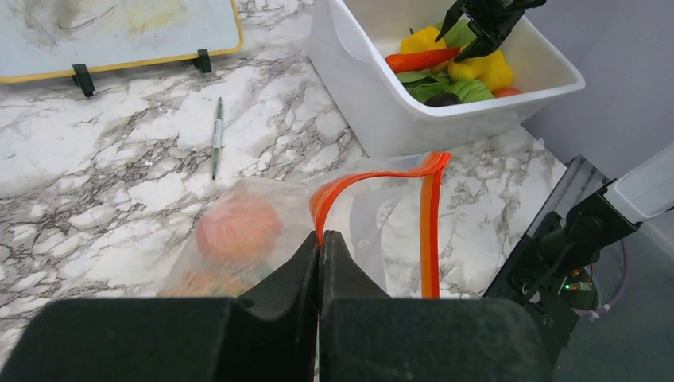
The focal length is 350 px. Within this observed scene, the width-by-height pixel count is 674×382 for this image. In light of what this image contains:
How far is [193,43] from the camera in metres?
0.471

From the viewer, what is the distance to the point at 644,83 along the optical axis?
23.66 inches

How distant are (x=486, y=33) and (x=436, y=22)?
0.226 m

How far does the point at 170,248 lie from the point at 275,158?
0.175m

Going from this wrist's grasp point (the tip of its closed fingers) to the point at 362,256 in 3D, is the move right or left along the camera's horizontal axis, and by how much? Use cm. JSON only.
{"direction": "right", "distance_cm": 3.6}

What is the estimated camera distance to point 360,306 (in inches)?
1.34

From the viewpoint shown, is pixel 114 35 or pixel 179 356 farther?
pixel 114 35

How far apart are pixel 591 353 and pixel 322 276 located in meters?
0.557

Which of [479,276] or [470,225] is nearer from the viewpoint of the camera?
[479,276]

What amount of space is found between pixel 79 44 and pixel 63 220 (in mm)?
210

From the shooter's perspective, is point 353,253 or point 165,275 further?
point 353,253

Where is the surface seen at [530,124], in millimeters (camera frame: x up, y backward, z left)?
(157, -760, -423)

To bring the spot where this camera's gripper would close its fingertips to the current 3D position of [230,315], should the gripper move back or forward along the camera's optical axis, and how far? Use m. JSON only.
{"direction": "back", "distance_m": 0.114}

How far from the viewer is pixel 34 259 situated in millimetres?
318

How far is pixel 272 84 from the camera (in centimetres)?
53.5

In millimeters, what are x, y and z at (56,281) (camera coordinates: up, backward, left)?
(-79, -315, 263)

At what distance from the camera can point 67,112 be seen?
0.401 metres

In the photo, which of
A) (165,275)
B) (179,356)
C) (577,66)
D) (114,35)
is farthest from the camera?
(577,66)

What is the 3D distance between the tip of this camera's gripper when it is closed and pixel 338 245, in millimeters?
25

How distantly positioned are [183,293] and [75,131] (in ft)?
0.763

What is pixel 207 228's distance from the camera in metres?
0.369

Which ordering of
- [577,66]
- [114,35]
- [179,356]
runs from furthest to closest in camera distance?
[577,66] > [114,35] > [179,356]

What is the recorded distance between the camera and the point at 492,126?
0.582 meters

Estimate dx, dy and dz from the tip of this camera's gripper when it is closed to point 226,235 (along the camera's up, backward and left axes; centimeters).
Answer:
(-2.4, -21.0, 11.1)

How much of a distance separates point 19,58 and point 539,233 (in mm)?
733

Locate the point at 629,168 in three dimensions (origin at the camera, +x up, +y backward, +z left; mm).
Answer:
(53, -674, -572)

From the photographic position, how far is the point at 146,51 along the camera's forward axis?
43.9cm
